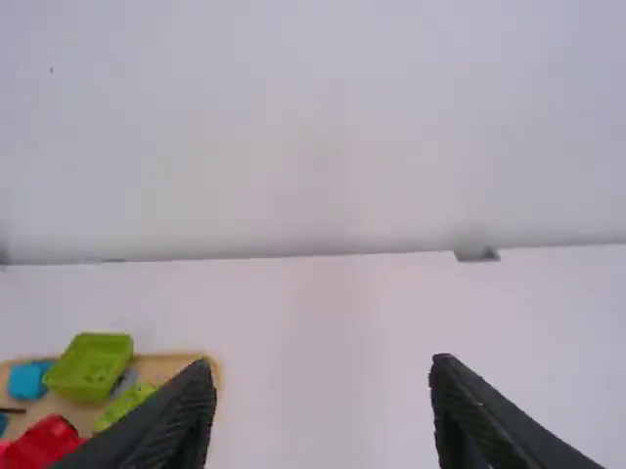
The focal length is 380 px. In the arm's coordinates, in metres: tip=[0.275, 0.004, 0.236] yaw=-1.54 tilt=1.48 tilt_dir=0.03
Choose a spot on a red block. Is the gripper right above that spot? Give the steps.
Red block: pixel (42, 442)
Going straight down, the gripper lands: below the image
Offset right in the image ≈ -0.257 m
Offset up in the image ≈ 0.132 m
Image right, in the arm's axes = (cos(yaw), sin(yaw)) = (cos(-1.54), sin(-1.54)) = (0.031, -1.000)
Image up, in the arm's axes = (-sin(yaw), cos(yaw)) = (1.000, 0.031)
Move = offset right × image right + offset up × image up = -0.257 × (0.031, -1.000) + 0.132 × (1.000, 0.031) = (0.124, 0.261) m
Target = tip + move = (0.275, 0.004) + (0.124, 0.261) = (0.399, 0.265) m
Length of the move = √(0.124² + 0.261²) = 0.289 m
Lined up (within 0.02 m)? 0.289 ≥ 0.02, so no
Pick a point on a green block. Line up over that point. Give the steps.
Green block: pixel (91, 367)
Going straight down, the gripper lands: below the image
Offset right in the image ≈ -0.249 m
Offset up in the image ≈ 0.206 m
Image right, in the arm's axes = (cos(yaw), sin(yaw)) = (cos(-1.54), sin(-1.54)) = (0.031, -1.000)
Image up, in the arm's axes = (-sin(yaw), cos(yaw)) = (1.000, 0.031)
Move = offset right × image right + offset up × image up = -0.249 × (0.031, -1.000) + 0.206 × (1.000, 0.031) = (0.198, 0.255) m
Target = tip + move = (0.275, 0.004) + (0.198, 0.255) = (0.473, 0.259) m
Length of the move = √(0.198² + 0.255²) = 0.323 m
Already lined up (within 0.02 m)? 0.323 ≥ 0.02, so no
